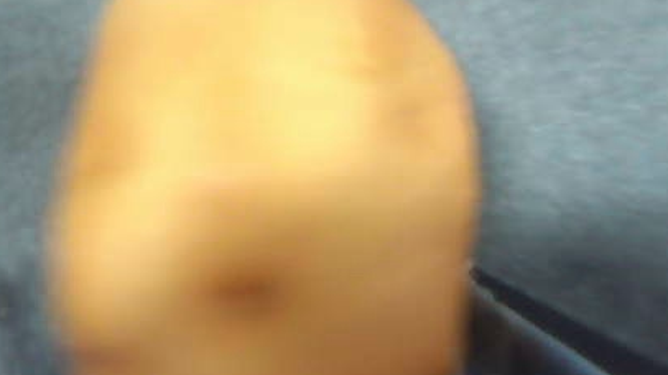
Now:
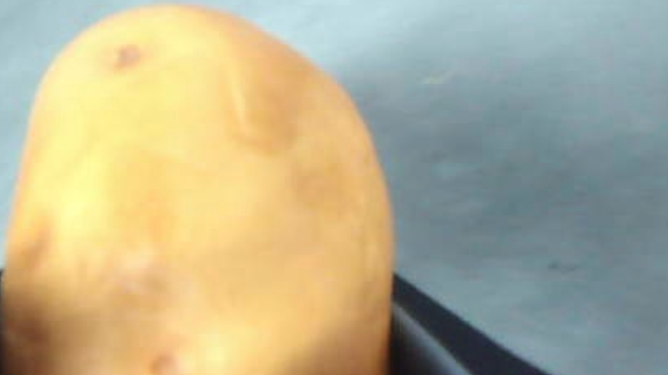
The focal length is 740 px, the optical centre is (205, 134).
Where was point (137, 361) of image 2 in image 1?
moved
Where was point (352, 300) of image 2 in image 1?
moved
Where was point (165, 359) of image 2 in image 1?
moved
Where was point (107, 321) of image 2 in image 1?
moved
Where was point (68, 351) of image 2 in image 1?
moved
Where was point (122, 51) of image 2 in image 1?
moved
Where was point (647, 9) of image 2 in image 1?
out of view
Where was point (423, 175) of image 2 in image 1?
out of view
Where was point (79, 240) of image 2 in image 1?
moved
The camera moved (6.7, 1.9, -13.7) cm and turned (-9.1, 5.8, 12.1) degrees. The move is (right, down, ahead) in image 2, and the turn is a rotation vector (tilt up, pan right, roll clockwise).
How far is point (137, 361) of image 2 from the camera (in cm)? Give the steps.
Same point in image 1: it moved, so can't triangulate
Estimated depth: about 8.3 cm
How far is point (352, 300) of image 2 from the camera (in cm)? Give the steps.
Same point in image 1: it moved, so can't triangulate
Estimated depth: about 9.3 cm
